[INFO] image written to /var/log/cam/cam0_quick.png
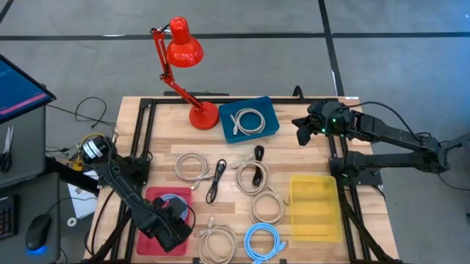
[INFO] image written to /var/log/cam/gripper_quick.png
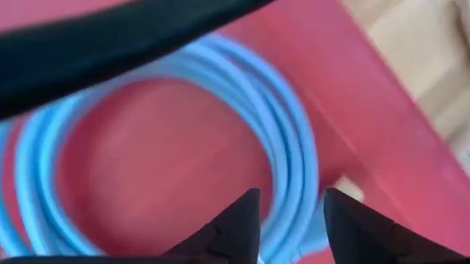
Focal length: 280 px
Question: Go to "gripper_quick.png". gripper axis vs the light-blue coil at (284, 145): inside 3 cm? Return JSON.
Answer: {"result": true}

